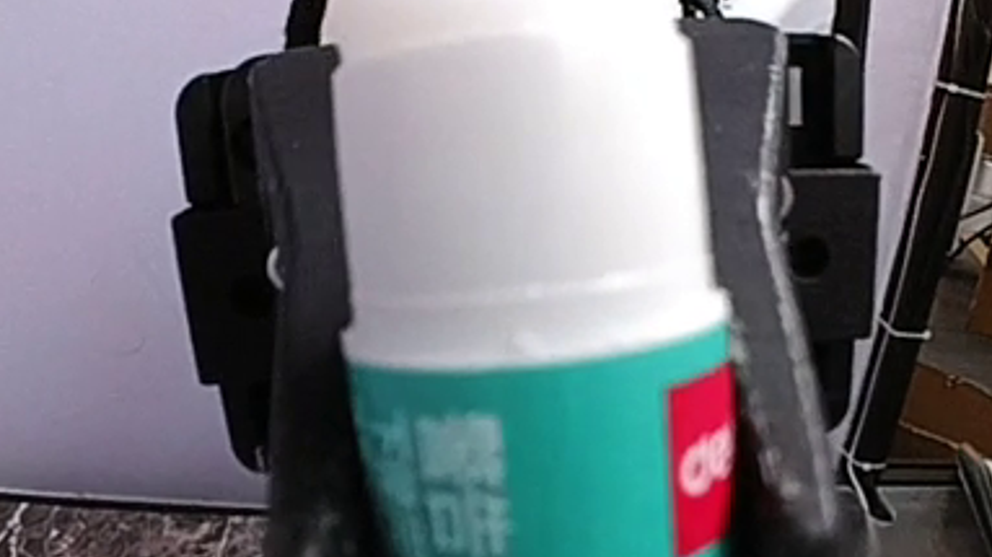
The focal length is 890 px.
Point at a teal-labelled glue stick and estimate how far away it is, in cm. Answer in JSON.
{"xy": [540, 306], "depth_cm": 4.6}
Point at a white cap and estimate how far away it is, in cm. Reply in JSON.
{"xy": [516, 104], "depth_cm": 3.9}
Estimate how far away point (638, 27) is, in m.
0.041
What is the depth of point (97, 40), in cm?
52.1
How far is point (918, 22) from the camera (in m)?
0.595
